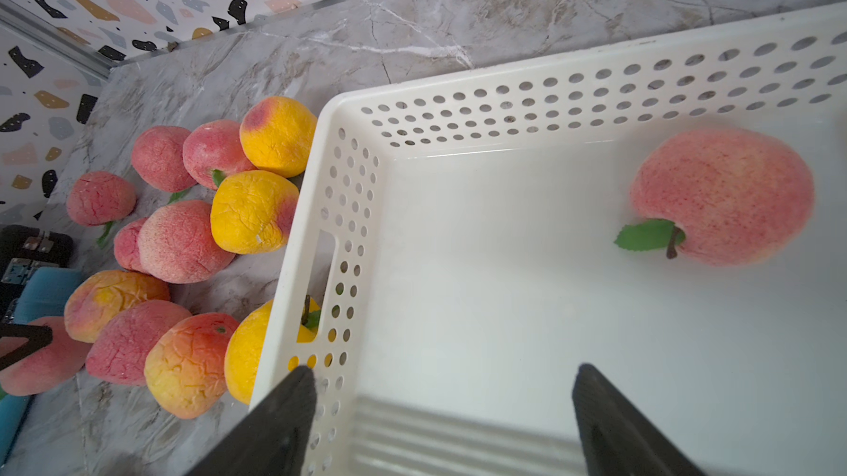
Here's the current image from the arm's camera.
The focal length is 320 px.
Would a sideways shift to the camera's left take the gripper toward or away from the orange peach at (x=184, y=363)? Toward
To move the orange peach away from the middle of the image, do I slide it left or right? Left
